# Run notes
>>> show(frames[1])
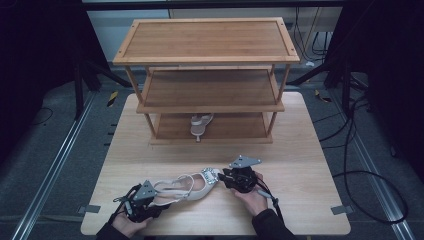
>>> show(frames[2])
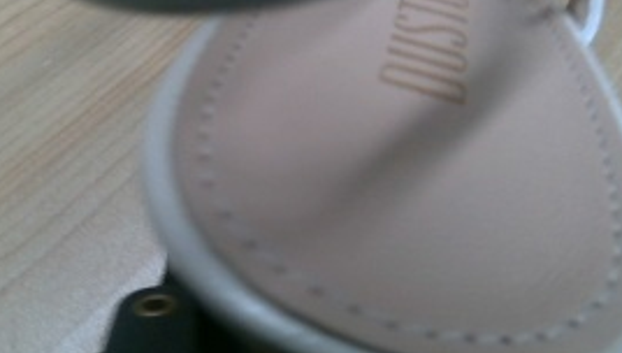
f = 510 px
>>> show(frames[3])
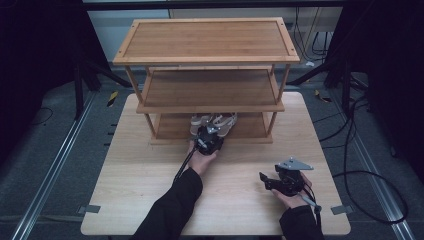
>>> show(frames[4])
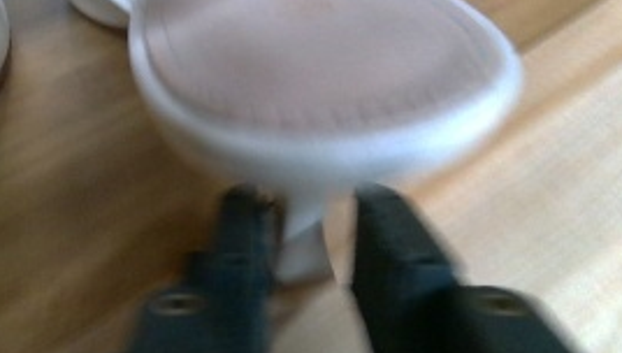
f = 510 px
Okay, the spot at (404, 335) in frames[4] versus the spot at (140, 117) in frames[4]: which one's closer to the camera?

Should be the spot at (404, 335) in frames[4].

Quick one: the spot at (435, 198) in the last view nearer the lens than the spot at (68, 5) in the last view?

yes

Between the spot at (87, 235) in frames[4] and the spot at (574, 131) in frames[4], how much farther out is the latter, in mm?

41 mm behind.

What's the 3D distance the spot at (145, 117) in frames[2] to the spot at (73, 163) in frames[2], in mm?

Straight line: 21 mm.

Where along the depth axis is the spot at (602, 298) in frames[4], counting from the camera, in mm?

Roughly 136 mm.

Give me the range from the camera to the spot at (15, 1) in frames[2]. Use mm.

Around 136 mm.

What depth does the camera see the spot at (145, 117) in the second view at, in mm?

It's about 126 mm away.

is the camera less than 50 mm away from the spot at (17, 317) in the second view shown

no

